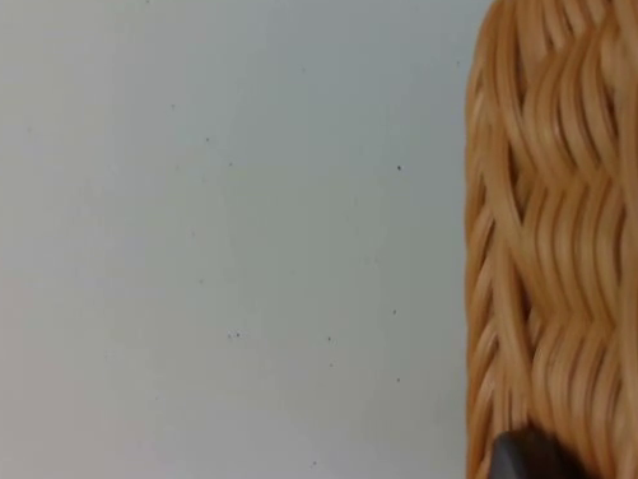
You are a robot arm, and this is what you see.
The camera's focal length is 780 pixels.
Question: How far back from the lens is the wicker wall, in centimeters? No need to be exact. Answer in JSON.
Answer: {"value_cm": 11}

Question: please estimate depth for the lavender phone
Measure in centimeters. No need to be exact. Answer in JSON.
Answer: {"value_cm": null}

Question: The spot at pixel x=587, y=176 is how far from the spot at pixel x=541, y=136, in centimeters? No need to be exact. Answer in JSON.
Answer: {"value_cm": 1}

